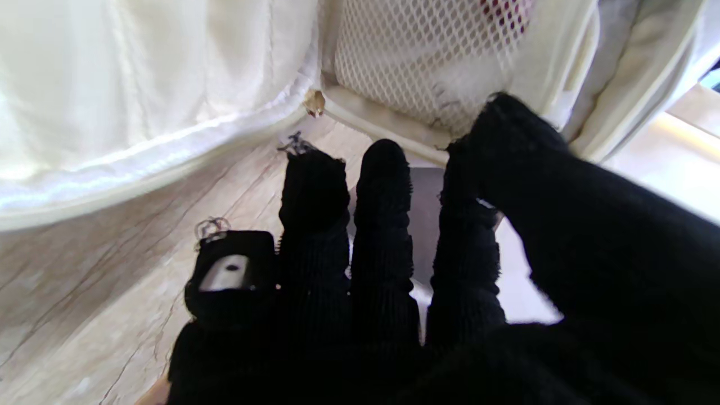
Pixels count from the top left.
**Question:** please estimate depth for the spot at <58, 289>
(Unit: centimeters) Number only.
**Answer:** 14.6

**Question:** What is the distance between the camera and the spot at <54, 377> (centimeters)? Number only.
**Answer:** 18.1

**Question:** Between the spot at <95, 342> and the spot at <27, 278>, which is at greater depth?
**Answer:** spot at <95, 342>

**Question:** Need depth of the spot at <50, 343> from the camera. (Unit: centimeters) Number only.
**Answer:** 16.3

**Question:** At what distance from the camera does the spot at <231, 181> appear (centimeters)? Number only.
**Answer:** 21.2

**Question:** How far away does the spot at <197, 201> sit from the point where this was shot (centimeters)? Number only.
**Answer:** 19.3

